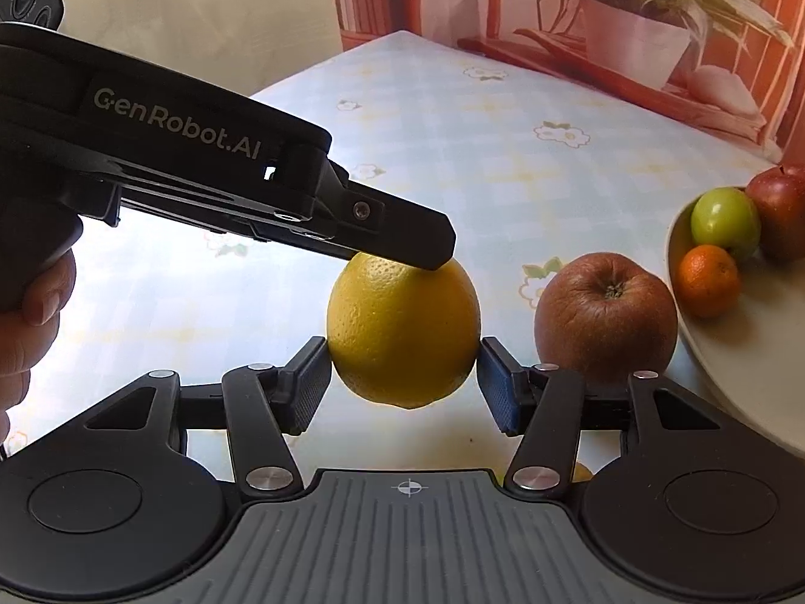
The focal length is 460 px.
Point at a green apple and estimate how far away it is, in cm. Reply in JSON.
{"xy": [723, 216], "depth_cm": 20.8}
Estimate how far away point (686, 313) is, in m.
0.204
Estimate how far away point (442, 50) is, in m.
0.508
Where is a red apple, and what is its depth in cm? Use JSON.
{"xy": [794, 200], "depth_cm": 19.2}
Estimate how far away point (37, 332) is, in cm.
9.9
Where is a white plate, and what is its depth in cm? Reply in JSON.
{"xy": [781, 361], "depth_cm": 17.5}
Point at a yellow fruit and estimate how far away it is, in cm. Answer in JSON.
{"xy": [402, 328], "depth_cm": 12.2}
